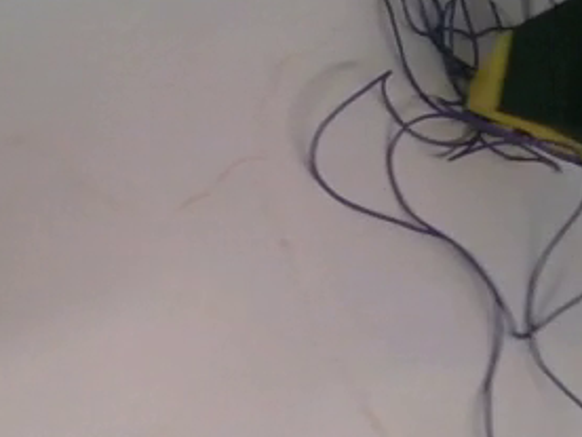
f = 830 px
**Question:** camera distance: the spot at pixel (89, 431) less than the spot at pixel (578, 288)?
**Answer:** Yep.

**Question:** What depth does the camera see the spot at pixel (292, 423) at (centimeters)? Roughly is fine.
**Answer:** 30 centimetres.

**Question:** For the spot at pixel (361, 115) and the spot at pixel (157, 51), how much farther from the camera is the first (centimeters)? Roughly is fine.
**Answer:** 5 centimetres.

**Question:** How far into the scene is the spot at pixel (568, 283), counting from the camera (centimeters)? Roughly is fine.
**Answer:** 41 centimetres.

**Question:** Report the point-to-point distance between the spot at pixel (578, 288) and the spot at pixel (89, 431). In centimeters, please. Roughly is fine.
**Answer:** 26 centimetres.

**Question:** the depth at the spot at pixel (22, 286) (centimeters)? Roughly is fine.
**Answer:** 25 centimetres.

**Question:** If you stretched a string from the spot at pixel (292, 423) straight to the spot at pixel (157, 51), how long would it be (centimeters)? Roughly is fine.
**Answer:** 15 centimetres.

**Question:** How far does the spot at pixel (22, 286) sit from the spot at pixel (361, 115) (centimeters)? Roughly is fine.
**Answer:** 17 centimetres.

